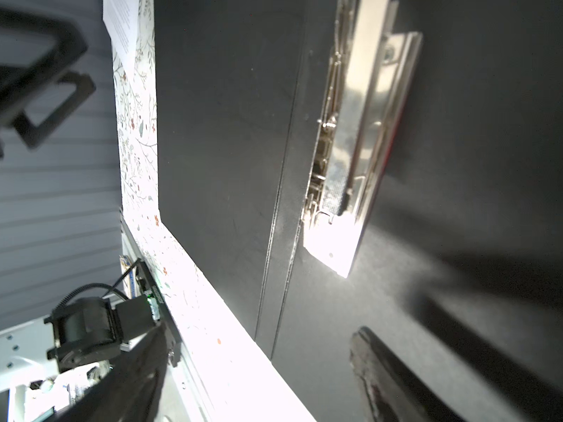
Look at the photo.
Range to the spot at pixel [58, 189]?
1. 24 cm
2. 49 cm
2
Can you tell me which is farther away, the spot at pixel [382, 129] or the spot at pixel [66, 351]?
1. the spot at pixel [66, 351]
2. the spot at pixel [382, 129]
1
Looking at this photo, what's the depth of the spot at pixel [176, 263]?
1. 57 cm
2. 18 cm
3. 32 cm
3
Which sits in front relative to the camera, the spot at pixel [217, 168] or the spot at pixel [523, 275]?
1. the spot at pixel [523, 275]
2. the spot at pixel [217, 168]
1
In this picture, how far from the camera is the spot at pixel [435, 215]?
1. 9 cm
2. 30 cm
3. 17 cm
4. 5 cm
1
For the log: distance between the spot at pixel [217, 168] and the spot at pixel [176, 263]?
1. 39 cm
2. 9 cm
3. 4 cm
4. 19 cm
4
